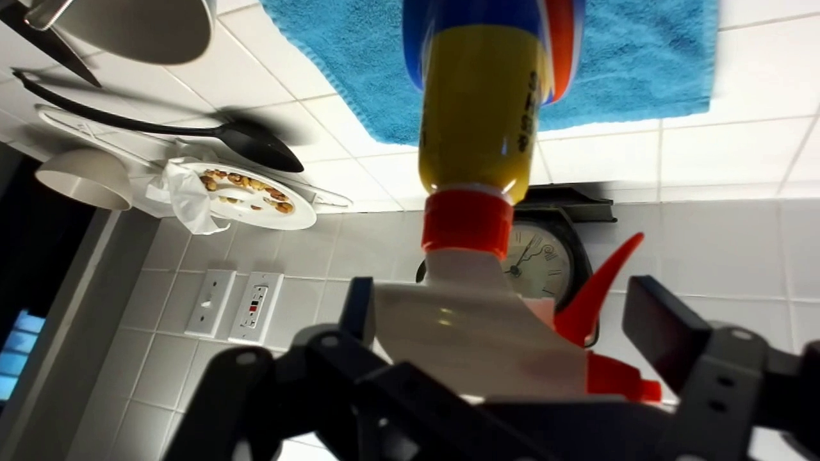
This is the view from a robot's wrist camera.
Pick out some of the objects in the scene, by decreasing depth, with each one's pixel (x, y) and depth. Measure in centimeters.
- white power outlet: [207, 311]; 82.3 cm
- white power outlet: [250, 324]; 77.0 cm
- white plate: [241, 194]; 73.5 cm
- white bowl: [95, 177]; 69.7 cm
- crumpled white napkin: [178, 186]; 67.2 cm
- black spoon: [254, 141]; 55.9 cm
- black clock: [547, 256]; 55.5 cm
- metal pot: [159, 32]; 36.8 cm
- blue towel: [640, 60]; 35.8 cm

